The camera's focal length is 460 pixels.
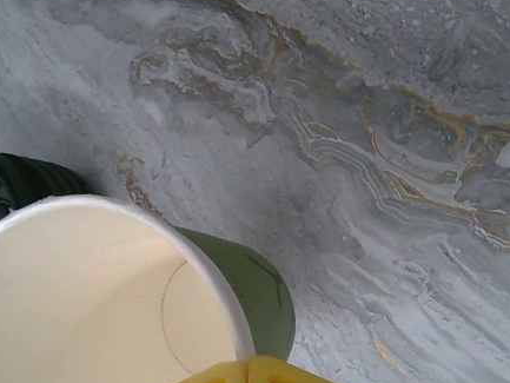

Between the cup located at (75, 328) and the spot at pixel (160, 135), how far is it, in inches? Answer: 6.3
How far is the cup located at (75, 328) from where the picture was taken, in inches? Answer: 5.6
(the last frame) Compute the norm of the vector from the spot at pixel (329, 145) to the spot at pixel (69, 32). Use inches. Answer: 7.8
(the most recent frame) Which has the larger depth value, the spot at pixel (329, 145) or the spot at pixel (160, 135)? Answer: spot at pixel (160, 135)
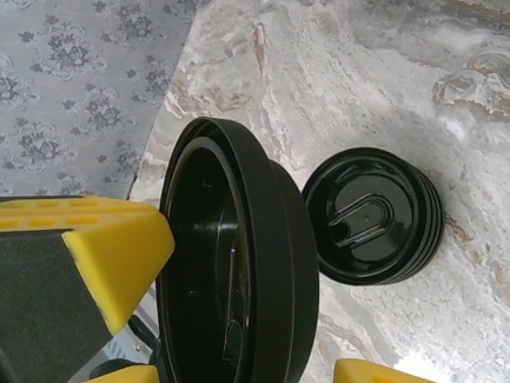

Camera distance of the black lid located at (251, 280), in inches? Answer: 4.0
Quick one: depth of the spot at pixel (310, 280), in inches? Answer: 4.4
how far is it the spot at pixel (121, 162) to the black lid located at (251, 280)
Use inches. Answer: 21.7
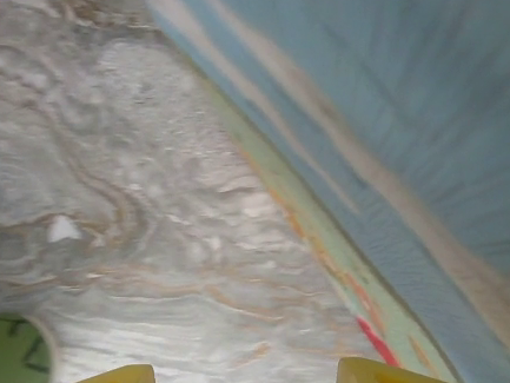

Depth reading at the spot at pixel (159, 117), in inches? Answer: 11.9
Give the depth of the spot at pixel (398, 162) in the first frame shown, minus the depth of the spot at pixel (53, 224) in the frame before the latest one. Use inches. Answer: 3.6
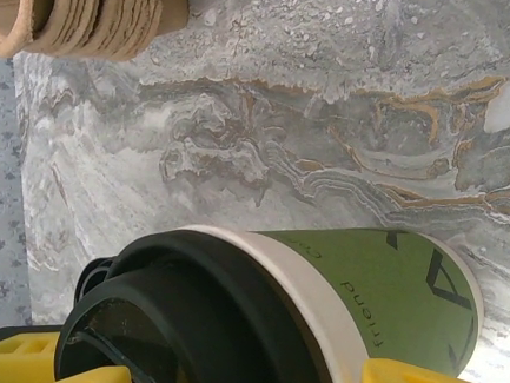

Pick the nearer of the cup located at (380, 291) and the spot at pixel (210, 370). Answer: spot at pixel (210, 370)
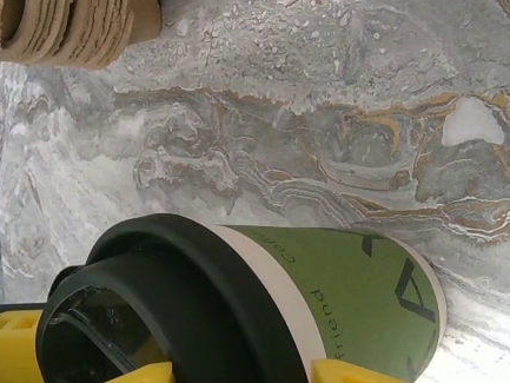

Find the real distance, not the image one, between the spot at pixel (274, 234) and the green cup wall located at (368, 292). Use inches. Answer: 1.4
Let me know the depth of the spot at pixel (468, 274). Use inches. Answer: 6.8
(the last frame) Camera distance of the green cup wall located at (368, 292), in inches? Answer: 5.4
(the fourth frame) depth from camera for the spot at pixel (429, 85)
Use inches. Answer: 7.3
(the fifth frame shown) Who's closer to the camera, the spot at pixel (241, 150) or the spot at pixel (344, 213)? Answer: spot at pixel (344, 213)
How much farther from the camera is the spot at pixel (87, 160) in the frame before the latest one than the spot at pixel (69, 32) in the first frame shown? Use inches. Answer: 3.7
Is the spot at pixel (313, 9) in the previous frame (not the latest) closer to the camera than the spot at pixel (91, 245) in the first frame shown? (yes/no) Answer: No.
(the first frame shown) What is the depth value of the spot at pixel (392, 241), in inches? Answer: 9.0
